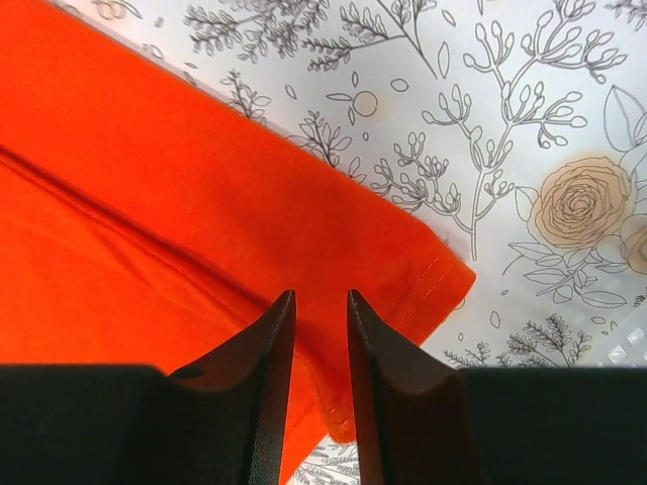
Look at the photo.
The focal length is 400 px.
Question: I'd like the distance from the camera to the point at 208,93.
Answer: 14.7 centimeters.

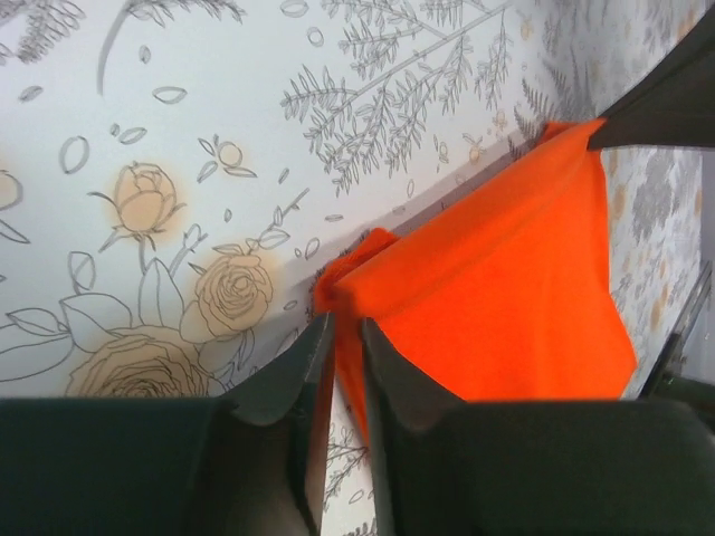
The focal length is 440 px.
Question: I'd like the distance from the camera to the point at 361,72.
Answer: 16.9 centimeters.

